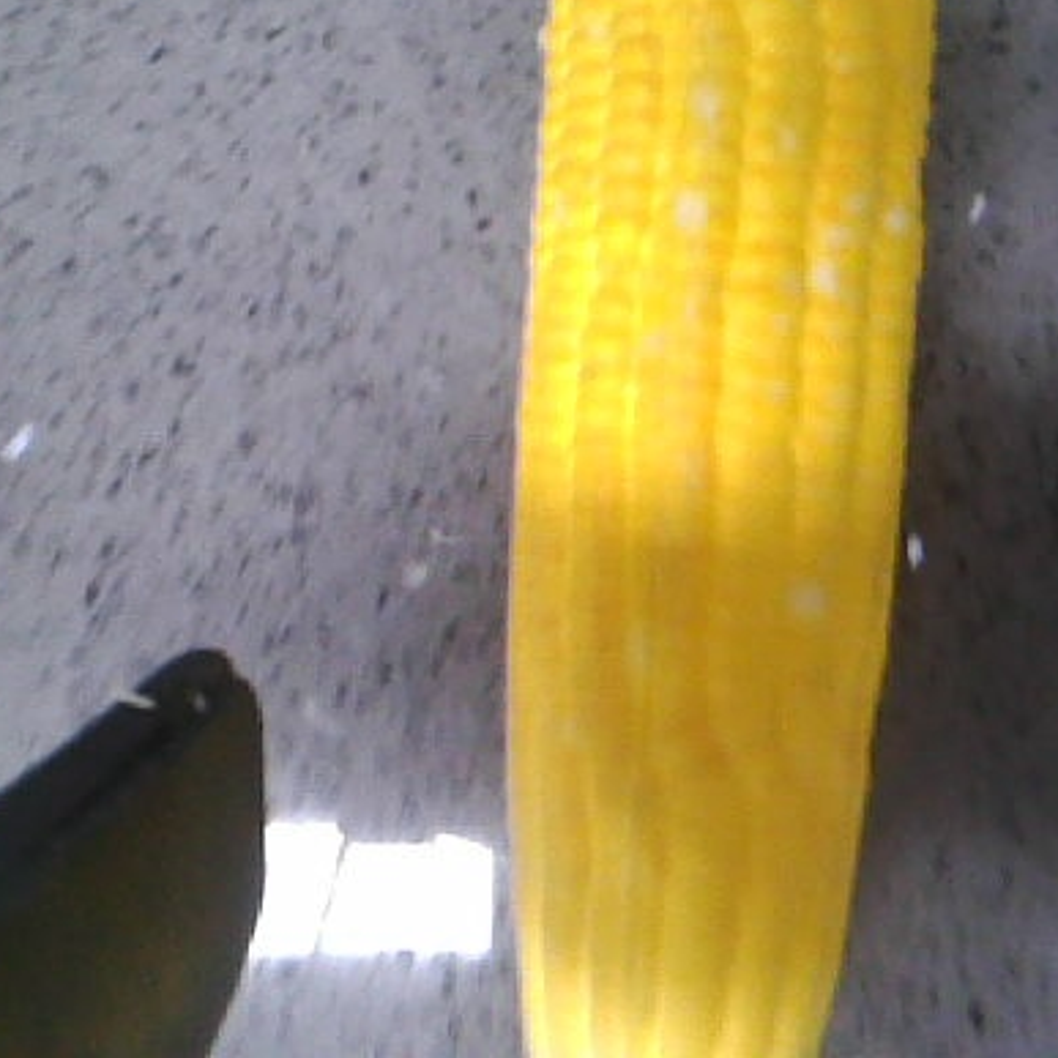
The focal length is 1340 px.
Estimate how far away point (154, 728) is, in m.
0.097
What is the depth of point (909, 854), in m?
0.194
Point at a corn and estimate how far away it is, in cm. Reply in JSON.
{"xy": [739, 17], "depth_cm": 15.6}
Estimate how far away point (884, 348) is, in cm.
15.7
